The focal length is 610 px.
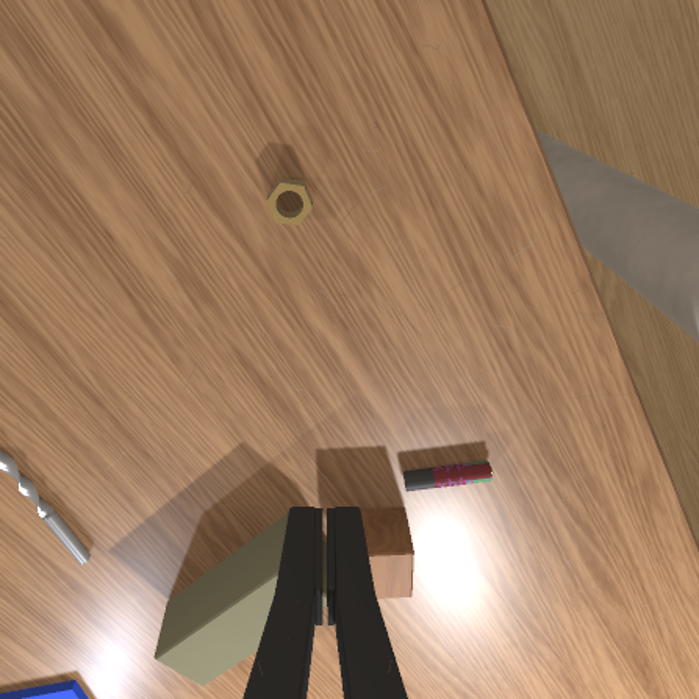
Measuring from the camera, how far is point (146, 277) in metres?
0.259

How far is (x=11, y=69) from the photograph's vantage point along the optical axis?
0.714ft

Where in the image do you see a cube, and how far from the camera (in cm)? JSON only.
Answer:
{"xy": [390, 551], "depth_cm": 30.4}

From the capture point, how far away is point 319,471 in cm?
31.7

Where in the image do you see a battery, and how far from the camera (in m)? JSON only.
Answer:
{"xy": [448, 476], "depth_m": 0.311}

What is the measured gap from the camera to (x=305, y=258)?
0.260 m

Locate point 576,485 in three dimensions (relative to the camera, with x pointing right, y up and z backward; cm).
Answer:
(12.1, -7.3, -33.2)

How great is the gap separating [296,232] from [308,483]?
5.38 inches

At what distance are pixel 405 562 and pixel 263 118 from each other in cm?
21.7

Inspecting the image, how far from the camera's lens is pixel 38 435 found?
0.295 m

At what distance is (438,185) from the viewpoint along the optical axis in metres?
0.249

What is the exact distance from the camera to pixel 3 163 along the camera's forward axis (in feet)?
0.765

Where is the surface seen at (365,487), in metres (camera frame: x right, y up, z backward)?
(0.008, -0.073, -0.323)

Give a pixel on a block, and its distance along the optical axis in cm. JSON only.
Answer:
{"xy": [224, 610], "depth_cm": 30.8}

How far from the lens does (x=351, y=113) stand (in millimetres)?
233

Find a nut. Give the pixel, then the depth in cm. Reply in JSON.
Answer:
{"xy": [283, 215], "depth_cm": 24.4}
